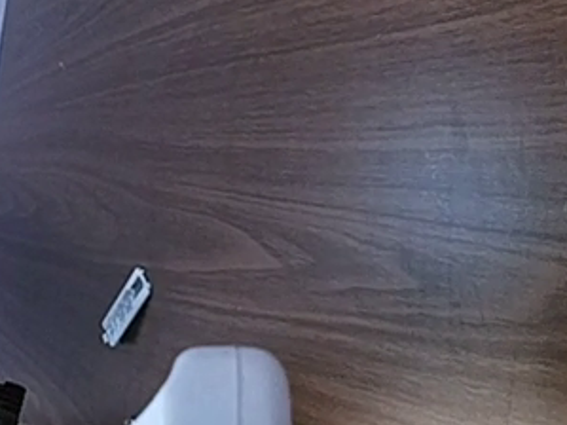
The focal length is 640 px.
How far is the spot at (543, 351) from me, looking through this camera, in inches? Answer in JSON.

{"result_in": 7.8}

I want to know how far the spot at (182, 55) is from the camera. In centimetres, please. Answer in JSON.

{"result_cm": 39.1}

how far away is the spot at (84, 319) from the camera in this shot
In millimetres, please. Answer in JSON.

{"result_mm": 477}

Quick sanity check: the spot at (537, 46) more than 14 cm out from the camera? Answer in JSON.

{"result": true}

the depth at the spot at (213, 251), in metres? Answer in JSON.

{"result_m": 0.348}

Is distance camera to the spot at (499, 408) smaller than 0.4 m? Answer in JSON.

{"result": true}

